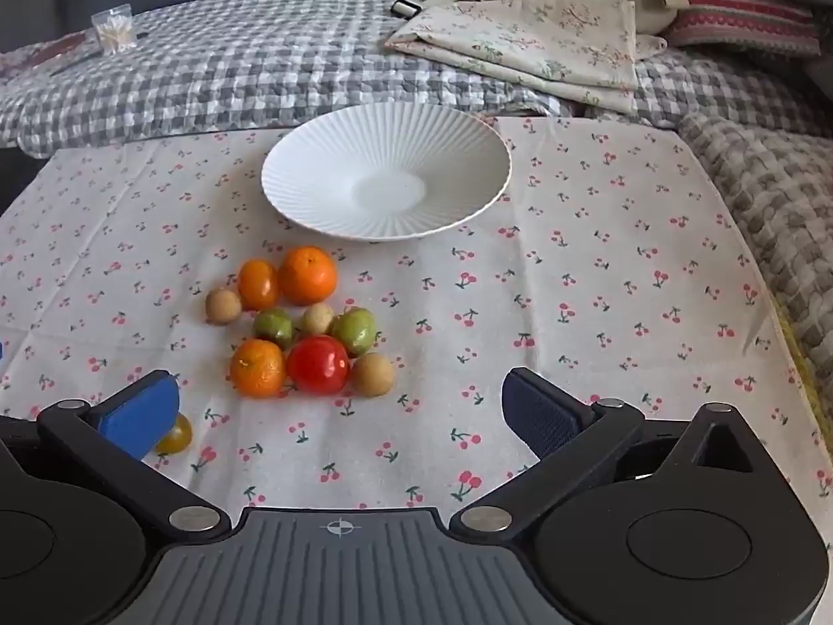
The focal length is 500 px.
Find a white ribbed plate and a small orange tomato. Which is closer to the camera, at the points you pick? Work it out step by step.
White ribbed plate: at (315, 180), depth ≈ 45.1 cm
Small orange tomato: at (258, 285), depth ≈ 35.8 cm
Depths: 35.8 < 45.1
Closer to the camera: small orange tomato
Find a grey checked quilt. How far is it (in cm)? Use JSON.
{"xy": [241, 60], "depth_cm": 59.5}
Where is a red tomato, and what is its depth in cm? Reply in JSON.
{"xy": [318, 363], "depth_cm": 29.3}
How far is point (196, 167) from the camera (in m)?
0.532
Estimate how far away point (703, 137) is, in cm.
40.9
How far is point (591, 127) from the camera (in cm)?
46.3
